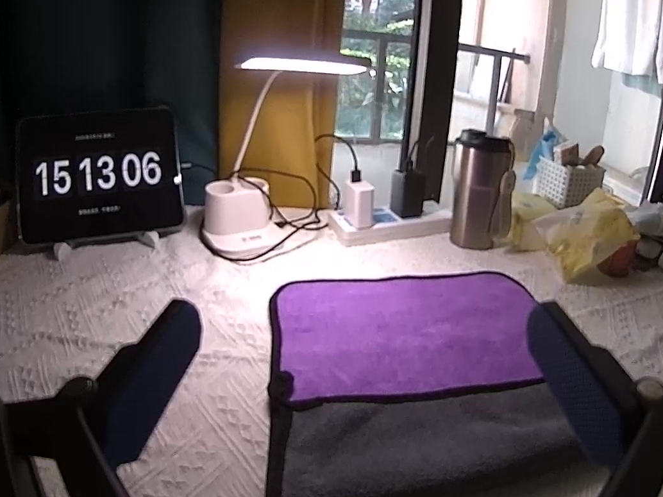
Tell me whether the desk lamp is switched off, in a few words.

No, it's on.

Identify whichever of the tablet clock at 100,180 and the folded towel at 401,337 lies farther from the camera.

the tablet clock

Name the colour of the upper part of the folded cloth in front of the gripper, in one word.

Purple

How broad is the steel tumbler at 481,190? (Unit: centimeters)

8.2 centimeters

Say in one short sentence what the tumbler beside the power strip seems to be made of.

The tumbler seems to be made mostly of metal.

